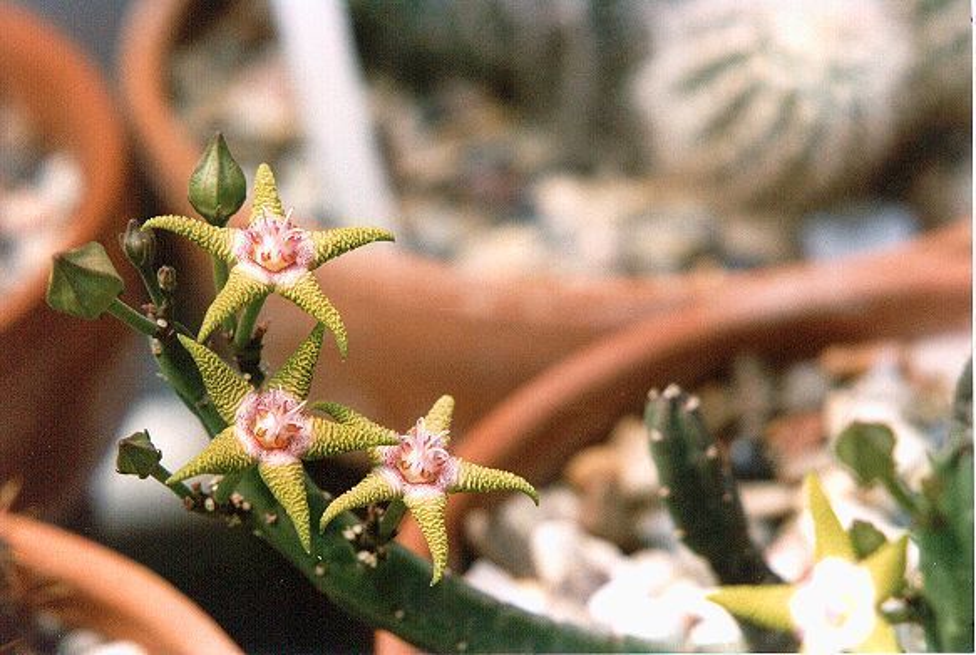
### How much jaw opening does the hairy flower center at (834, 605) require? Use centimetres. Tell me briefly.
roughly 0.9 centimetres

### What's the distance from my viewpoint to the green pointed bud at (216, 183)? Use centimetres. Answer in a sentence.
The camera is 20.0 centimetres from the green pointed bud at (216, 183).

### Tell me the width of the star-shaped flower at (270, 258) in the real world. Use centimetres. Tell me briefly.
Roughly 2.3 centimetres.

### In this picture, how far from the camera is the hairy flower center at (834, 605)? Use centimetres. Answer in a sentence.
Its depth is about 22.7 centimetres.

